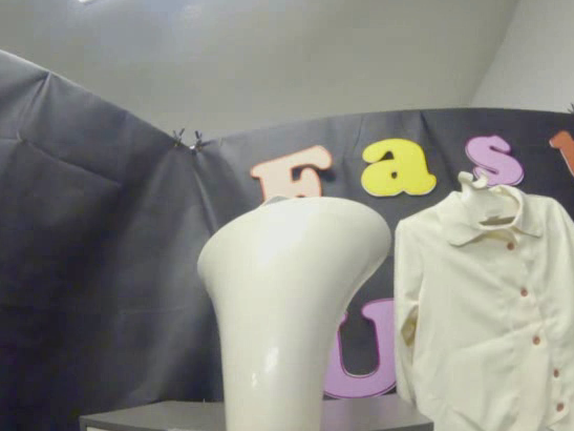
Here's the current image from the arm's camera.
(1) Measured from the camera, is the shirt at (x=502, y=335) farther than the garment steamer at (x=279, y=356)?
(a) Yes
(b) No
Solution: (a) Yes
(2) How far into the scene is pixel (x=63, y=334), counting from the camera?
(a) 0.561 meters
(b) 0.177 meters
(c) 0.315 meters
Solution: (a) 0.561 meters
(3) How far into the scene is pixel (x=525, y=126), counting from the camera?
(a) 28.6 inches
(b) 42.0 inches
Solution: (b) 42.0 inches
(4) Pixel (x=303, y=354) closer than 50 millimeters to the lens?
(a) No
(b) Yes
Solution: (a) No
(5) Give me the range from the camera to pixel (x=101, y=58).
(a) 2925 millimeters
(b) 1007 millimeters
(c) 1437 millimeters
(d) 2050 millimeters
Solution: (c) 1437 millimeters
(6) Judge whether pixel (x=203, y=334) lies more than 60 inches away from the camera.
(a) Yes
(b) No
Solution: (b) No
